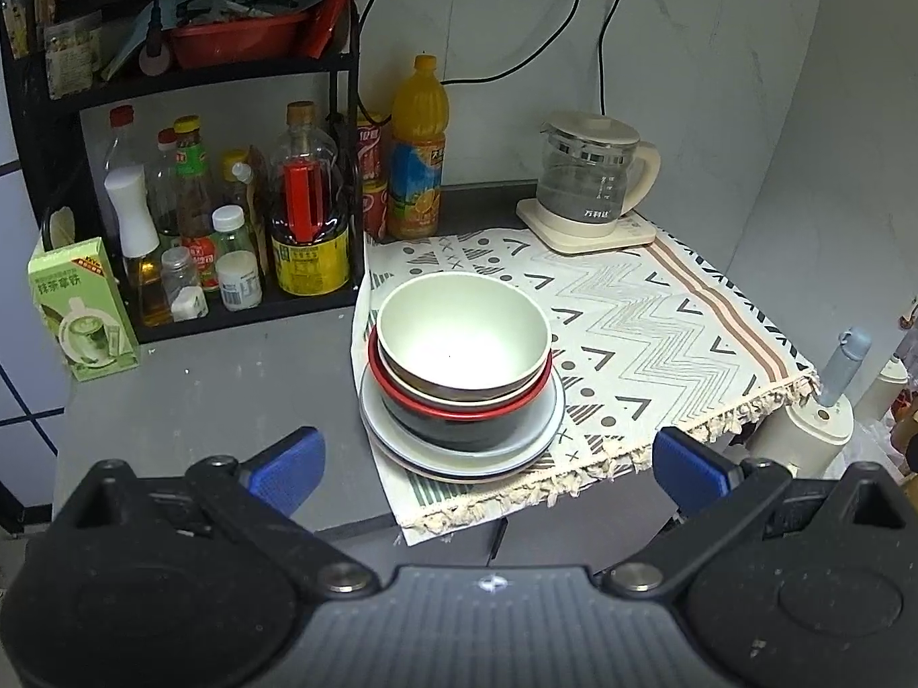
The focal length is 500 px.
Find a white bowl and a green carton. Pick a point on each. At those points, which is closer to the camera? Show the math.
White bowl: pixel (468, 333), depth ≈ 49.9 cm
Green carton: pixel (72, 285), depth ≈ 39.3 cm
Compare the depths: 39.3 < 49.9
Closer to the camera: green carton
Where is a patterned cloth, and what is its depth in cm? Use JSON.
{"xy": [658, 343], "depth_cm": 65.2}
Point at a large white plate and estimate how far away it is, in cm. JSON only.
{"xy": [542, 419], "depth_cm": 47.0}
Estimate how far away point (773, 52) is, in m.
0.942
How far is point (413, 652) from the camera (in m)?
0.046
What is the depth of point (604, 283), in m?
0.744
